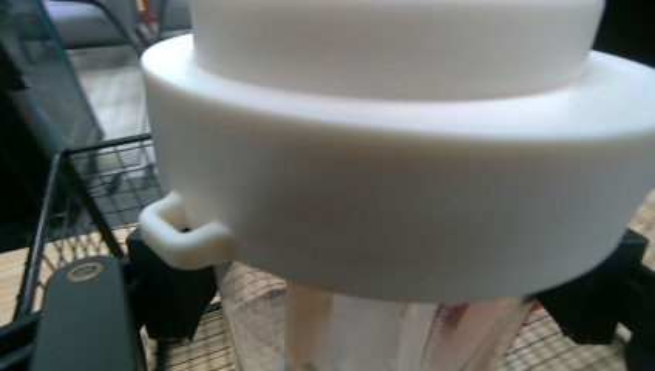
Prompt: How far off is point (85, 98) from whoever took this picture?
a: 9.3ft
b: 5.1ft
Response: b: 5.1ft

Prompt: How far off is point (59, 44) from whoever took this picture?
a: 4.5ft
b: 2.3ft
c: 9.0ft
Response: a: 4.5ft

Prompt: How far off is point (54, 142) from whoever took this picture?
a: 3.8ft
b: 6.2ft
c: 10.0ft
Response: a: 3.8ft

